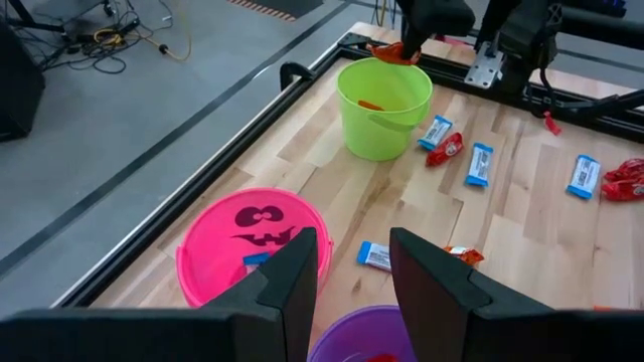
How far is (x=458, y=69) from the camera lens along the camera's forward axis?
701mm

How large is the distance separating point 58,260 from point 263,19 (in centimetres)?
231.9

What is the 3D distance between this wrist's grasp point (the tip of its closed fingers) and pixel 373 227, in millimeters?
364

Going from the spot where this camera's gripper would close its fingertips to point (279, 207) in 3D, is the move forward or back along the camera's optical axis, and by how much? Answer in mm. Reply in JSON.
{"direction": "forward", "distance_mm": 272}

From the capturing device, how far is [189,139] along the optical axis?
6.035ft

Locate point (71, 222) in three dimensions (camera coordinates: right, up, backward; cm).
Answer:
(-117.9, -18.1, -150.3)

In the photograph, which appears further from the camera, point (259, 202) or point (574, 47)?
point (574, 47)

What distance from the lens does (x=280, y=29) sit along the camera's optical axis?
2.660 metres

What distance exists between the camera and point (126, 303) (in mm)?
400

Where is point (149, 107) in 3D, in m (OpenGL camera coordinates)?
(-1.106, 0.485, -2.041)

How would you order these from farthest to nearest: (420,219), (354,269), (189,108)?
1. (189,108)
2. (420,219)
3. (354,269)

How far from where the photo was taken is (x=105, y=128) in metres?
1.922

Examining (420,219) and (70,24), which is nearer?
(420,219)

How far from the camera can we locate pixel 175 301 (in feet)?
1.318

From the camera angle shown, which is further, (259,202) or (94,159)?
(94,159)

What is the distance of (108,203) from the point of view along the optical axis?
156.9cm

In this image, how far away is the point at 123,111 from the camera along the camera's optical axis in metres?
2.016

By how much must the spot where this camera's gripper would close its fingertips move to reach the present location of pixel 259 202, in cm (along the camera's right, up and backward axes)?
(-8.6, -0.2, -26.7)

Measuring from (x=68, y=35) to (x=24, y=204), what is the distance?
1723 millimetres

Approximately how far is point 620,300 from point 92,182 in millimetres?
2008

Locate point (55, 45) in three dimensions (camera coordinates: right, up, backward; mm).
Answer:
(-2089, 1075, -2504)

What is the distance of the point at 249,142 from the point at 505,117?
0.485 metres

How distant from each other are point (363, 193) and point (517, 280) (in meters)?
0.235

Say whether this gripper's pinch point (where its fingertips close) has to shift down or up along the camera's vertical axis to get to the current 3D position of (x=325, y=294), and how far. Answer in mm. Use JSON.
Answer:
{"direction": "down", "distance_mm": 118}

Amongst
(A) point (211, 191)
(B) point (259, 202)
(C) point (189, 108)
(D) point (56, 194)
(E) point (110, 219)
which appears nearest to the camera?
(B) point (259, 202)

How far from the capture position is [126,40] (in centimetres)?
257.6

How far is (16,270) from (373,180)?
1650 millimetres
